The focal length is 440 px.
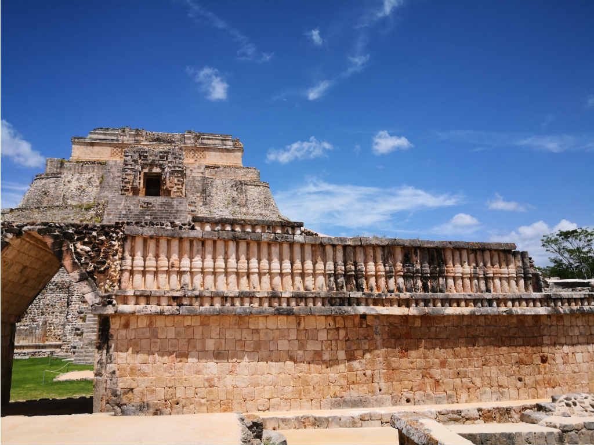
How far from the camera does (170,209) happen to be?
15359mm

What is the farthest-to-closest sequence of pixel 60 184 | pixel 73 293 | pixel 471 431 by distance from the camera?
pixel 60 184
pixel 73 293
pixel 471 431

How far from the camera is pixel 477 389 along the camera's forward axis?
27.4 feet

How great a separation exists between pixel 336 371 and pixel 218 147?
2750cm

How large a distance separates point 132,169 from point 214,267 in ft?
36.4

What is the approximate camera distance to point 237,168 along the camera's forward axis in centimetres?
3106

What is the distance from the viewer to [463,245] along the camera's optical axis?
8969 mm

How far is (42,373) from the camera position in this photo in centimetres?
1546

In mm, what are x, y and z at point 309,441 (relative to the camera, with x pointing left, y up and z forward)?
(-186, -3263, 6523)

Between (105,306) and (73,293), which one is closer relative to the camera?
(105,306)

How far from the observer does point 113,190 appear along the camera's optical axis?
25250 mm

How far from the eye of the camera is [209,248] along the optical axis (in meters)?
7.66

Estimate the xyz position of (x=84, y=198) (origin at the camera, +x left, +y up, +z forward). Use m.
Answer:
(13.08, 1.50, 26.97)

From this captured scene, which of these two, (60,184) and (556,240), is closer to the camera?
(60,184)

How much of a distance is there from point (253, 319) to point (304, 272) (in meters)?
1.25

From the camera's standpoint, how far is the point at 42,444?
512 cm

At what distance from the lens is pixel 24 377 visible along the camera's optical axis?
14328 mm

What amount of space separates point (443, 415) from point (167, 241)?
5.60 meters

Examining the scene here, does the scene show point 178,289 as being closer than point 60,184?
Yes

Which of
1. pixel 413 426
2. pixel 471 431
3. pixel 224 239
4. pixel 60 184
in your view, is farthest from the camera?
pixel 60 184

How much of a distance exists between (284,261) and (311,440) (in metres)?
2.94

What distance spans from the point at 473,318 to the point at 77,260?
24.1ft

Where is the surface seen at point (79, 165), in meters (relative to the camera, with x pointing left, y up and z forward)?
(14.45, 3.81, 29.08)
